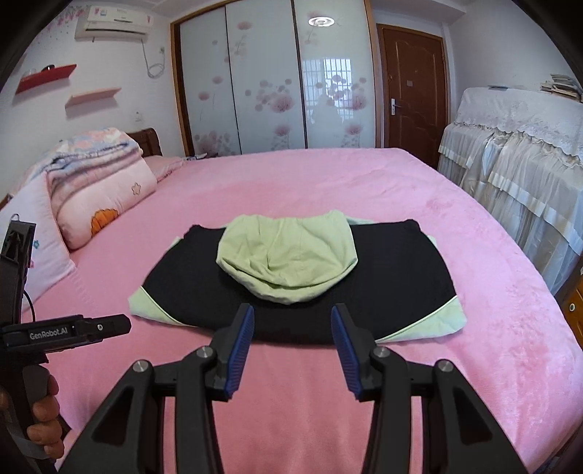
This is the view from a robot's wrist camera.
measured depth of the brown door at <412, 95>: 1.960 meters
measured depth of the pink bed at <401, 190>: 0.681 meters
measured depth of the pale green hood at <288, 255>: 0.395 meters
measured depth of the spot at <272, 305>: 0.314 meters
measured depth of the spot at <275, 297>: 0.302 meters
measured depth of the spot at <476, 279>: 0.308 meters
